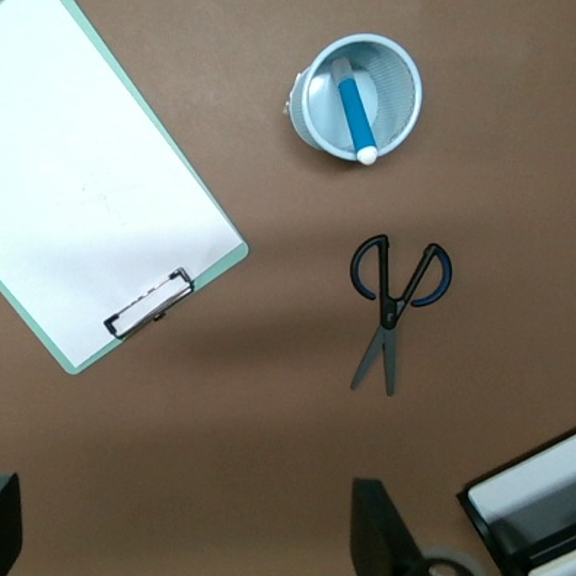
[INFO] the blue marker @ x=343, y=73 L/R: Right.
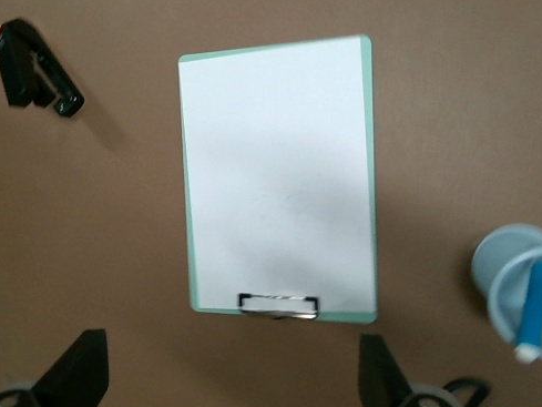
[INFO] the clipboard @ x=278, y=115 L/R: Right.
